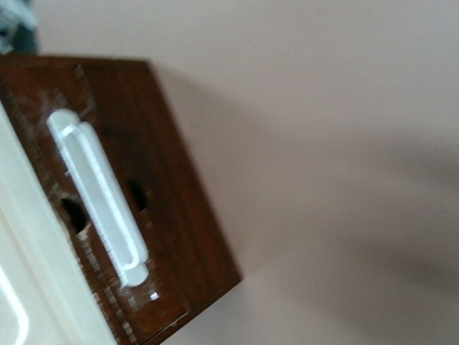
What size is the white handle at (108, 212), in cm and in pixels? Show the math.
Physical size ≈ 21.1 cm
Endpoints: (62, 109), (141, 283)
Apparent size = √((141 − 62)² + (283 − 109)²) = 191 px
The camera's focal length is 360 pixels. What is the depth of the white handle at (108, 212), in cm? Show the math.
Depth = focal length × physical size ÷ apparent size = 360 × 21.1 ÷ 191 = 39.8 cm
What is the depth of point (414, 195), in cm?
37.8
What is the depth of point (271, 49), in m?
0.397
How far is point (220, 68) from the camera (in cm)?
44.1
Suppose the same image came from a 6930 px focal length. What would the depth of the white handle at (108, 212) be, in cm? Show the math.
Depth = focal length × physical size ÷ apparent size = 6930 × 21.1 ÷ 191 = 765.6 cm
